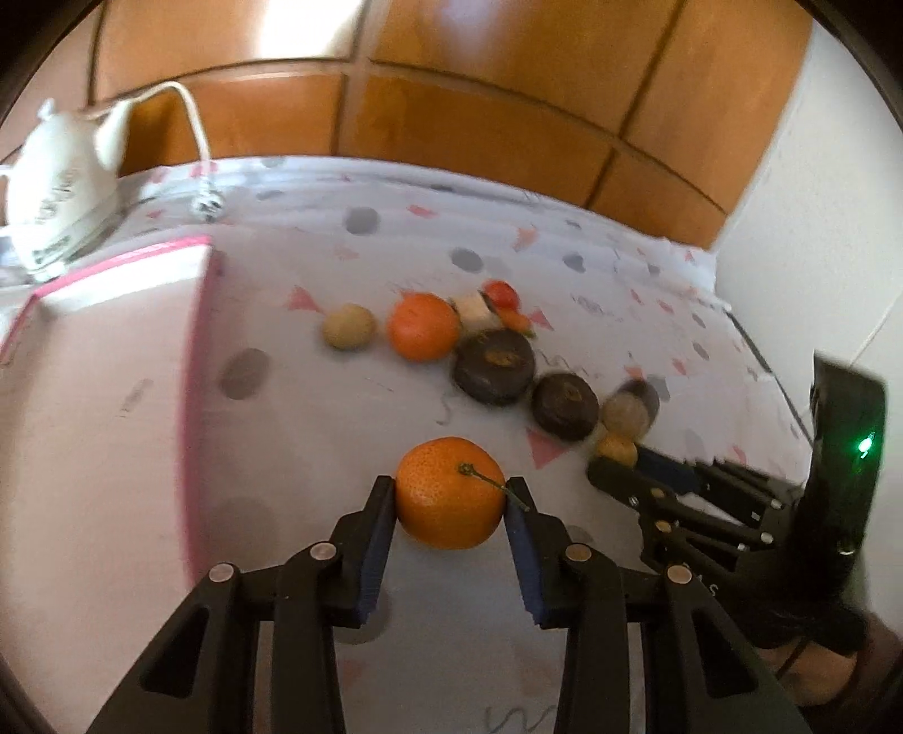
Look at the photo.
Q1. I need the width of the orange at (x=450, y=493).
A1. about 3.6 cm

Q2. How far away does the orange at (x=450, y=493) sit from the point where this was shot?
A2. about 10.7 cm

